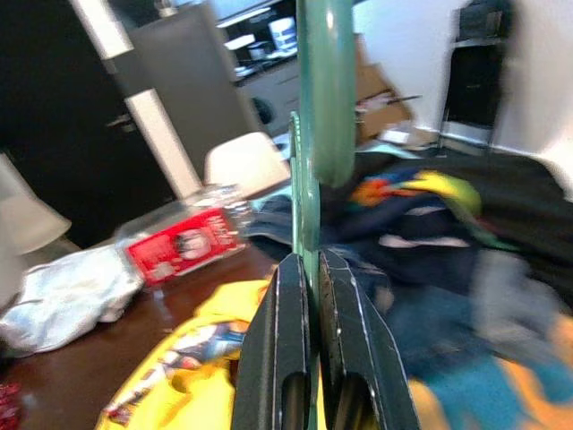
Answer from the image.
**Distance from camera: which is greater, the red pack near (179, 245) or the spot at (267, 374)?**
the red pack near (179, 245)

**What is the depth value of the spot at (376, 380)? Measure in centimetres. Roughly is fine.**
7 centimetres

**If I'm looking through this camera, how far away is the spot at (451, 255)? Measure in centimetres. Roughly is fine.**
31 centimetres

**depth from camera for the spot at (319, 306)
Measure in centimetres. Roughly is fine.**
9 centimetres

